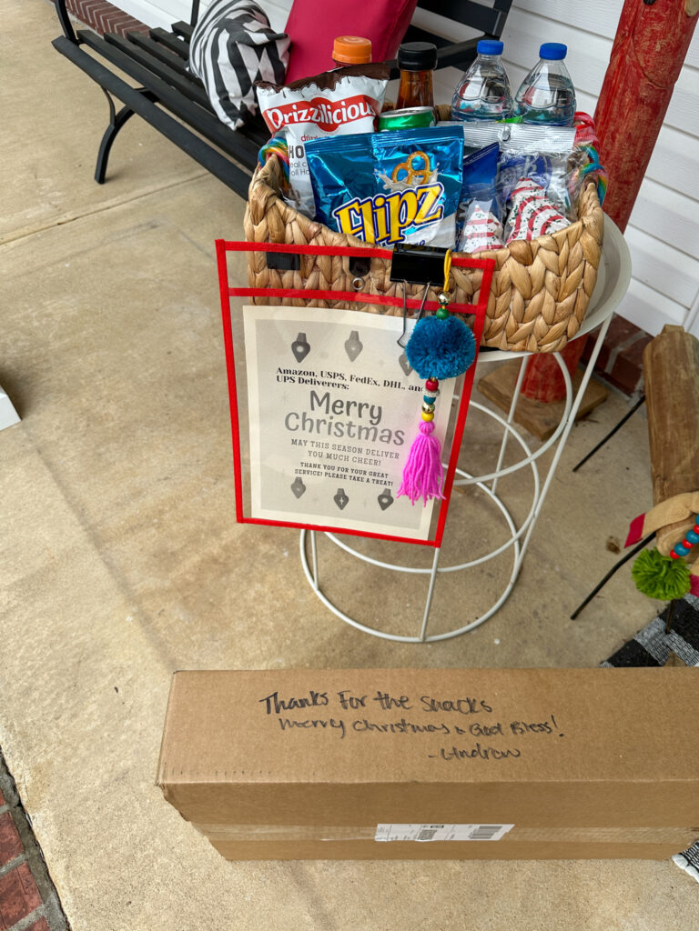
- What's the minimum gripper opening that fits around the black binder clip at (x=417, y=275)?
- My estimate is 4.7 centimeters.
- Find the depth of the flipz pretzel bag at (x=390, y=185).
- Looks like 80.4 centimeters.
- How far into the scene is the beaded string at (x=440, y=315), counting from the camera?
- 78.2 centimeters from the camera.
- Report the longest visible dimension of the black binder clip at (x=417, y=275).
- 9.2 centimeters, roughly.
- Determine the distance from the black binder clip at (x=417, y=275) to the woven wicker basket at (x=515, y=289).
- About 9.2 centimeters apart.
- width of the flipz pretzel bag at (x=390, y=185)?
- My estimate is 13.9 centimeters.
